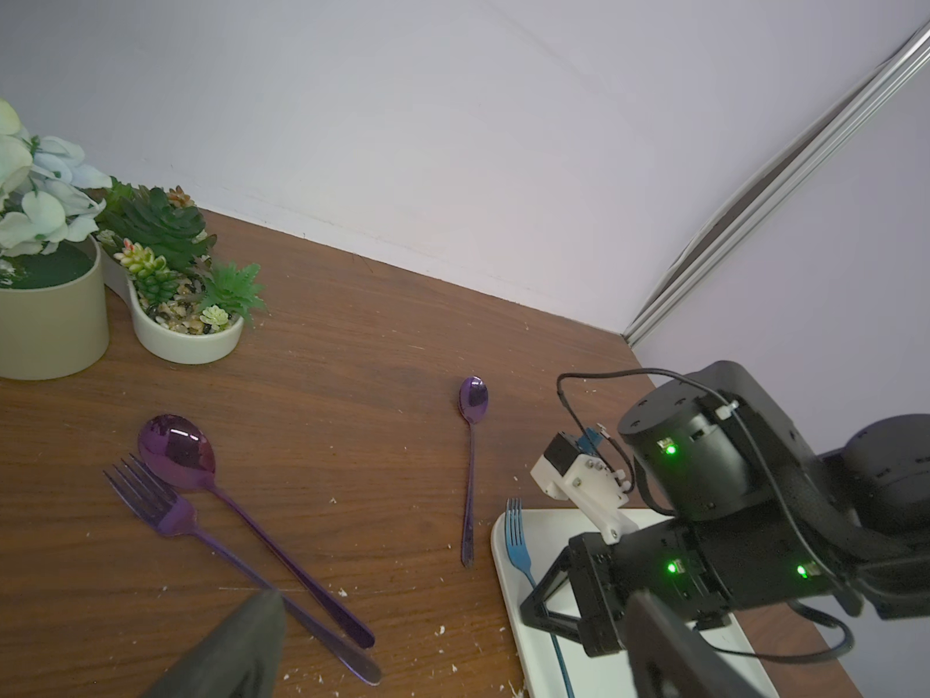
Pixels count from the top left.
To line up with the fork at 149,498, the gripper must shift left.
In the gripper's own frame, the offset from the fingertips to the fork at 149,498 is 20.5 cm to the left, 10.1 cm down and 14.1 cm forward.
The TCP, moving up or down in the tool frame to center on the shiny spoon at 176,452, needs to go 8.1 cm down.
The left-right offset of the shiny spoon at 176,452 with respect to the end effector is 19.4 cm to the left.
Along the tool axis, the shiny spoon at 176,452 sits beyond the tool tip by 16.2 cm.
